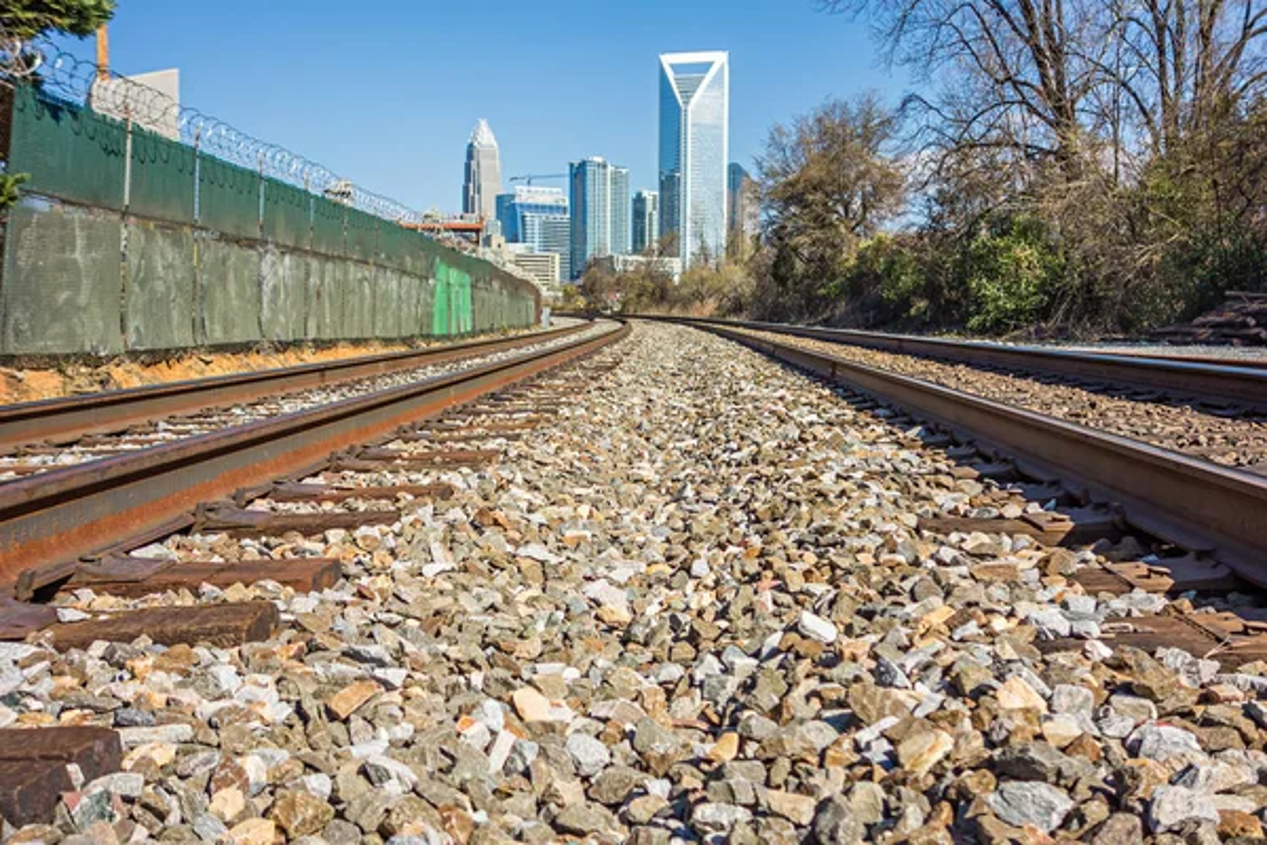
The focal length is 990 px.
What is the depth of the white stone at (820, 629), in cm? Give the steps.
Endpoints: (798, 619), (837, 637)
True size ≈ 13.3 cm
Size in pixels = √((837 - 798)² + (637 - 619)²) = 43 px
Depth = focal length · true size / size in pixels = 990 · 13.3 / 43 = 306.2 cm
